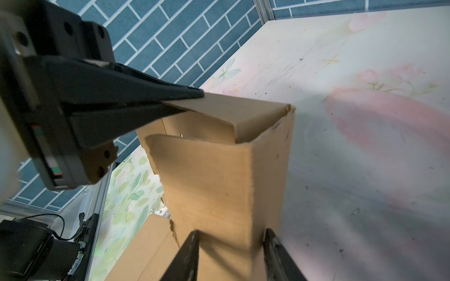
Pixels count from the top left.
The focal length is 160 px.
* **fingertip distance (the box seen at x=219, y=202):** 3cm
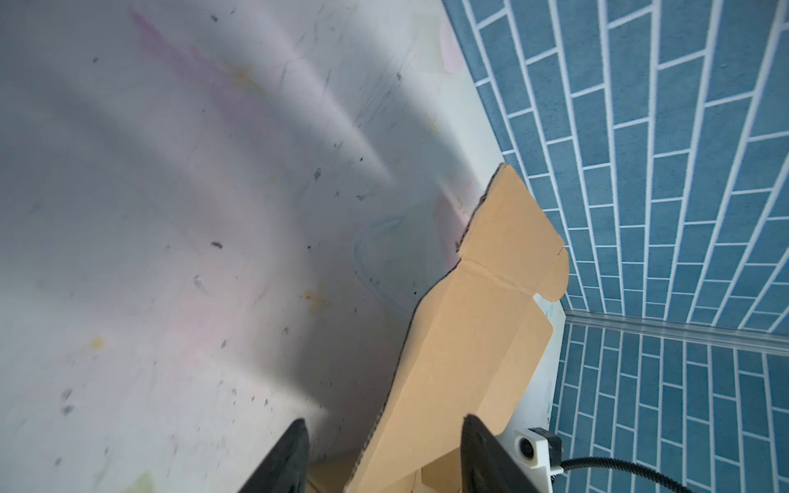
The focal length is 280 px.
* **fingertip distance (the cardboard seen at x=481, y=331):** 12cm
